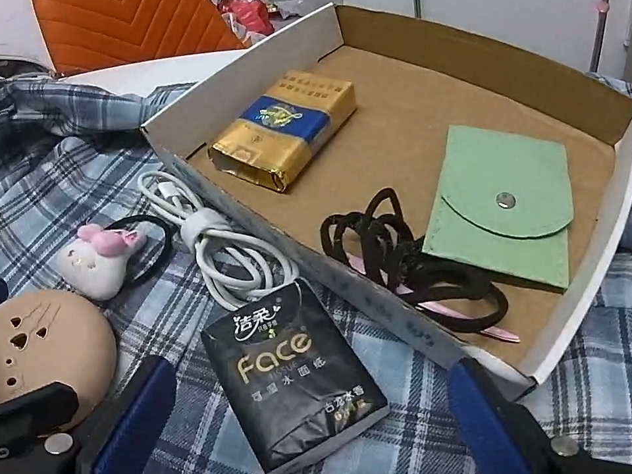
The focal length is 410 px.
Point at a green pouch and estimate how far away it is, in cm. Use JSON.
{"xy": [503, 205], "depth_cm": 17.6}
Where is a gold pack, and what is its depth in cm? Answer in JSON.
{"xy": [286, 130], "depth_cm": 22.5}
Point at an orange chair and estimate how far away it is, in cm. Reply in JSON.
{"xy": [128, 1], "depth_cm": 69.6}
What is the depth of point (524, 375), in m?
0.105
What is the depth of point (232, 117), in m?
0.264
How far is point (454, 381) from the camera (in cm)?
10.7
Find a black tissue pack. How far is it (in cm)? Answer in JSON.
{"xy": [296, 383], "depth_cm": 13.3}
